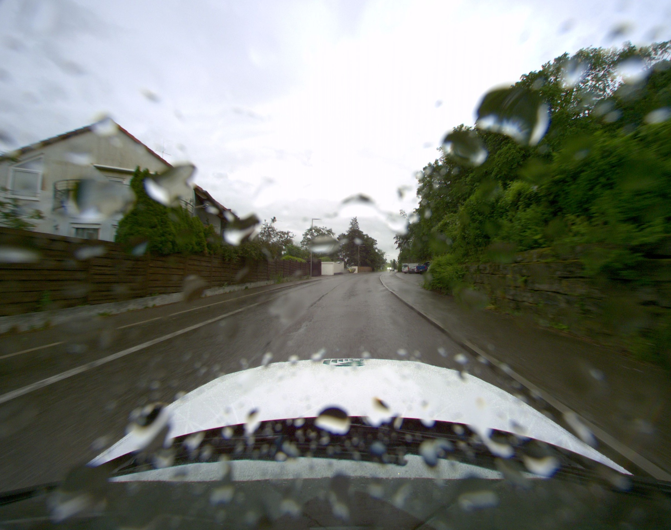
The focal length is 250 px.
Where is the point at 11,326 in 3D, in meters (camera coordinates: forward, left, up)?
(5.13, 6.72, -1.27)

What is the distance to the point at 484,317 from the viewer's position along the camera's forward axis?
22.4ft

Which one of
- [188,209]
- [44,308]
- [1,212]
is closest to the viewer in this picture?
[44,308]

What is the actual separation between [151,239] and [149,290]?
1.77 metres

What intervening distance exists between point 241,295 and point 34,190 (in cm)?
1006

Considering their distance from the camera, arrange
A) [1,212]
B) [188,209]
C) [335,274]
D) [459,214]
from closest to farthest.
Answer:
[1,212], [459,214], [188,209], [335,274]

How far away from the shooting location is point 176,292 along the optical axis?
1014cm

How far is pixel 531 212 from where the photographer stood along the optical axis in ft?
24.3

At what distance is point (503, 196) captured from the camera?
9.35 m

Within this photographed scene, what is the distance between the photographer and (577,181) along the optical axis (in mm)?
5633

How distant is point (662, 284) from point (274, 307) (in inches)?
374

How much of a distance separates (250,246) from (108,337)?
1000 centimetres

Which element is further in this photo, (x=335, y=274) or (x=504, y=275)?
(x=335, y=274)

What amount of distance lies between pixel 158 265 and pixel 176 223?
1.86m

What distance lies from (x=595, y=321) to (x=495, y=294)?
11.6ft

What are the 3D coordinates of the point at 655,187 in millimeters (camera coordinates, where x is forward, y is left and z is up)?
(4249, -5335, 1276)

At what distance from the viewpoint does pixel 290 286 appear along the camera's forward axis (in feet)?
66.8

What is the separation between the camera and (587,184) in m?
5.53

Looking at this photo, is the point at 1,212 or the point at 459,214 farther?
the point at 459,214

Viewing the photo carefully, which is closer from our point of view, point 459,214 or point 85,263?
point 85,263

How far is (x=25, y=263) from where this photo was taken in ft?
18.0

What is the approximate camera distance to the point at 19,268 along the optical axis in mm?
5360

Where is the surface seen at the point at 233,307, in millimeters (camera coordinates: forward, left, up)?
(9685, 4115, -1672)
